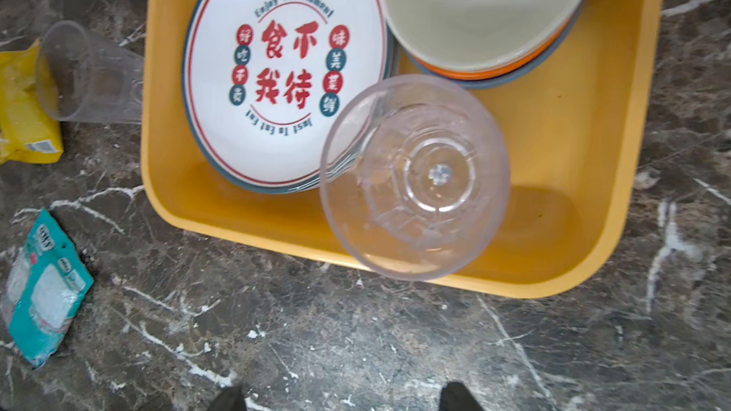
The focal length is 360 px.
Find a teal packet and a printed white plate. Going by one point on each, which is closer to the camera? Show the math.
Teal packet: at (49, 282), depth ≈ 45.3 cm
Printed white plate: at (287, 42), depth ≈ 30.7 cm
Comparison: 30.7 < 45.3
Answer: printed white plate
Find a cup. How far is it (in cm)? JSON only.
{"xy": [111, 101], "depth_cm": 34.1}
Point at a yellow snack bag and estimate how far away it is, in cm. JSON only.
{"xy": [31, 137], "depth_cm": 45.2}
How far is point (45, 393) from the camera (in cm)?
50.5
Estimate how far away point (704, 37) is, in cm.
22.7
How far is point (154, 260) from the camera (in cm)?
41.6
